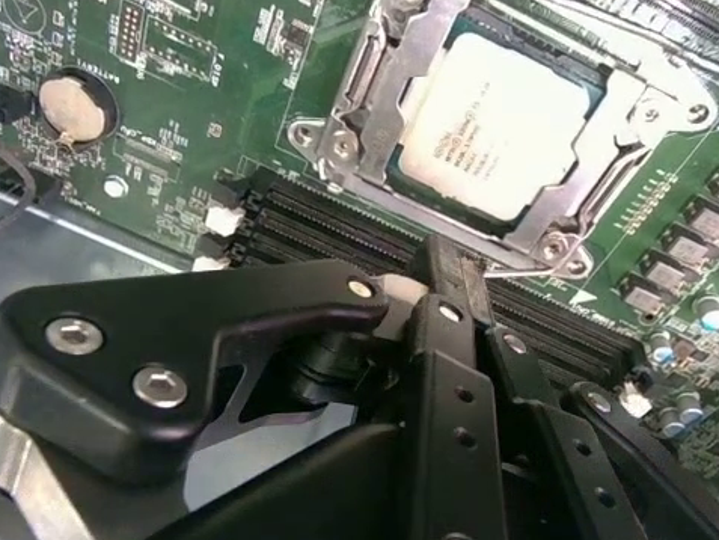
Measured in 3D, the distance from the spot at pixel [169, 426] to the spot at pixel [361, 131] is 122 millimeters.
The actual distance between the spot at pixel [125, 371] and the spot at pixel [112, 448] is close to 9 millimeters.
The z-distance from the camera to the spot at pixel [112, 448] is 69 millimeters.
The z-distance from the camera to the spot at pixel [535, 533] is 81 millimeters.
The distance between the camera and the spot at pixel [626, 181] comes out to 166 millimeters.
In camera coordinates, the spot at pixel [125, 371] has a depth of 73 millimeters.
The distance separating the spot at pixel [626, 181] and the spot at pixel [341, 364] is roughly 105 millimeters.
